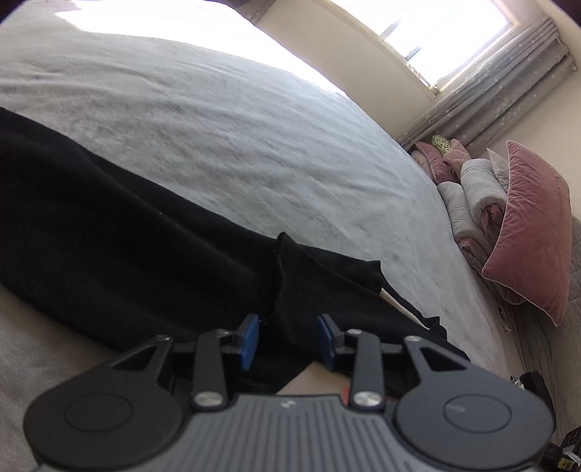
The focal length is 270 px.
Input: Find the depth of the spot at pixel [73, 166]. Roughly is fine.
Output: 0.13 metres.
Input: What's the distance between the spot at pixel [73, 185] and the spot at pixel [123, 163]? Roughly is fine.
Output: 0.05 metres.
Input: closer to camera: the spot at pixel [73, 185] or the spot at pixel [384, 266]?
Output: The spot at pixel [73, 185].
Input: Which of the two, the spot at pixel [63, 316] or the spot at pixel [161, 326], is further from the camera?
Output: The spot at pixel [161, 326].
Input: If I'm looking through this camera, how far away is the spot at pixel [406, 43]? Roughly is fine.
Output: 1.66 metres.
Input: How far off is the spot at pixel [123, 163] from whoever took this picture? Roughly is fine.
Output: 0.17 metres.
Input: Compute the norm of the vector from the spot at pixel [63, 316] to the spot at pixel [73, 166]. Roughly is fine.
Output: 0.10 metres.
